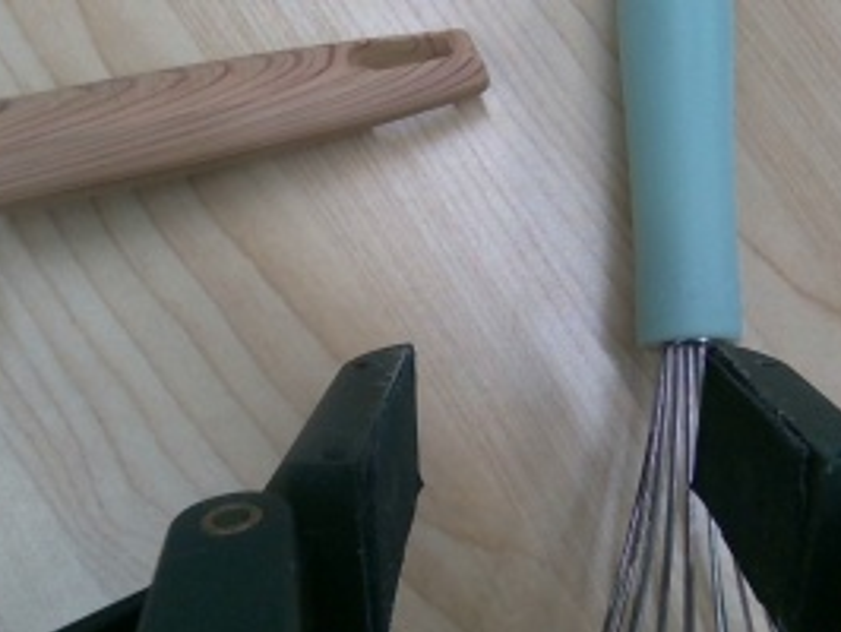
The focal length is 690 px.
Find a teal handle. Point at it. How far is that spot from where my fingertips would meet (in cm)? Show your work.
Where the fingertips would meet: pixel (574, 419), depth ≈ 11.2 cm
Teal handle: pixel (678, 33), depth ≈ 14.2 cm
Forward = object depth - fingertip depth = 14.2 - 11.2 = 3.0 cm
Right of the fingertips ≈ 2.4 cm
Down from the fingertips ≈ -7.8 cm
Total distance = sqrt(forward^2 + right^2 + down^2) = sqrt(3.0^2 + 2.4^2 + (-7.8)^2) = 8.7 cm
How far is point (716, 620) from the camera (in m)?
0.166
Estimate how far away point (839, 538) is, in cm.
7.5
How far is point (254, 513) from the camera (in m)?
0.070
